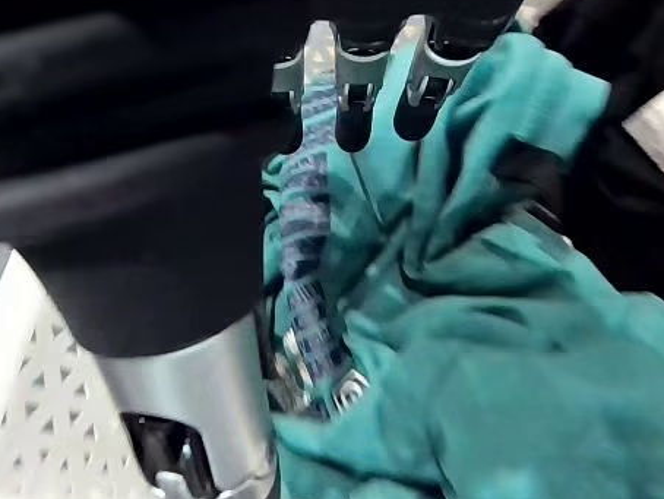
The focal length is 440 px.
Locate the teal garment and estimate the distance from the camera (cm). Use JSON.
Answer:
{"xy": [528, 384], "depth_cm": 14.4}

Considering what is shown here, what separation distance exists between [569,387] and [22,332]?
18.9cm

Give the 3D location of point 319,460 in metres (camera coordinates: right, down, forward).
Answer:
(-0.004, 0.071, 0.149)

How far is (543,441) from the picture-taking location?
136 mm

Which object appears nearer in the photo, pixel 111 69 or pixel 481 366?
pixel 111 69

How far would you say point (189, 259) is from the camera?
0.169 feet

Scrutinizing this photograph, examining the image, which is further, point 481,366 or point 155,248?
point 481,366

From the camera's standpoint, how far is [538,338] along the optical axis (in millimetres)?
156

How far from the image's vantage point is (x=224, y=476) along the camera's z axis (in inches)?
2.75

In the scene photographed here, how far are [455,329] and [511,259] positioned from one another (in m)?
0.032

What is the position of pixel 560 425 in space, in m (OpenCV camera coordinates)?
(0.066, 0.051, 0.137)

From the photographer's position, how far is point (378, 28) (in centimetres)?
11.3

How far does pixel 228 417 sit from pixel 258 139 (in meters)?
0.041

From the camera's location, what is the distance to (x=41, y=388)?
15.5 centimetres

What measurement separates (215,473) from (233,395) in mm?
16

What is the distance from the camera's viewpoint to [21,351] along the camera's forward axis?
153 mm

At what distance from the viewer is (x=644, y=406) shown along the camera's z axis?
0.446 feet
